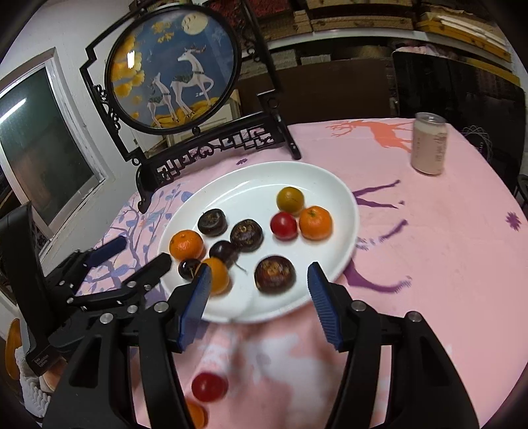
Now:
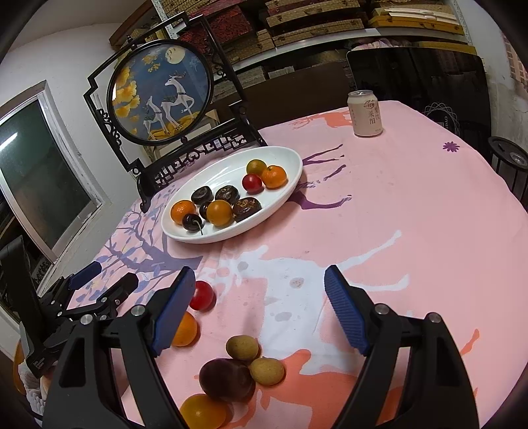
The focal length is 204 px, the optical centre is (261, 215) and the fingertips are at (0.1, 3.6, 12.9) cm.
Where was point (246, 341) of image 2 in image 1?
out of view
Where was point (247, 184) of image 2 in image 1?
[277, 228]
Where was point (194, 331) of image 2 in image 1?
[202, 418]
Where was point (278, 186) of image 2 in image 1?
[320, 238]
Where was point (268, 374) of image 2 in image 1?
out of view
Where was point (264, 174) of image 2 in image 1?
[304, 219]
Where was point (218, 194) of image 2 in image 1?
[235, 234]
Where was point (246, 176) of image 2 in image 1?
[277, 215]
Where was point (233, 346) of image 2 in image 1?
out of view
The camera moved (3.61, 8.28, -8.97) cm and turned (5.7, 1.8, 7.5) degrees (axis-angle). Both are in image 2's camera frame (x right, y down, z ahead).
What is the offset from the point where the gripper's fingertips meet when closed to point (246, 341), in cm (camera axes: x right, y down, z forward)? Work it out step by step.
Same point in image 1: out of view, so can't triangulate
Depth ≈ 13.6 cm
Right of the camera ≈ -1.2 cm
Down from the camera ≈ 9.8 cm
Offset = (right, down, depth) − fingertips = (-1.2, 9.8, 13.6) − (0.1, 3.6, 12.9) = (-1.3, 6.2, 0.7) cm
Would closing now pinch that exact spot? no
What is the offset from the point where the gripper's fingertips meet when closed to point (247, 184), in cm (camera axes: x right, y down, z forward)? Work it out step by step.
Same point in image 1: (277, 228)
Lens distortion: small
With the camera's turn undone = (277, 228) rotated by (-5.7, -1.8, -7.5) degrees = (274, 247)
Shift in y = 247 − 184 = 63 px
Pixels from centre = 247 − 215 = 32 px
Depth = (focal length × move down − pixels from centre × move ahead) / shift = (204 × 8.28 − 32 × (-8.97)) / 63 = (1689.12 − (-287.04)) / 63 = 1976.16 / 63 = 31.4 cm
Right of the camera = (x − centre x) × depth / focal length = (247 − 261) × 31.4 / 204 = -2.2 cm
Down from the camera = (y − centre y) × depth / focal length = (184 − 215) × 31.4 / 204 = -4.8 cm
Offset = (right, down, depth) − fingertips = (-2.2, -4.8, 31.4) − (0.1, 3.6, 12.9) = (-2.3, -8.4, 18.5) cm
Would closing now pinch that exact spot? no
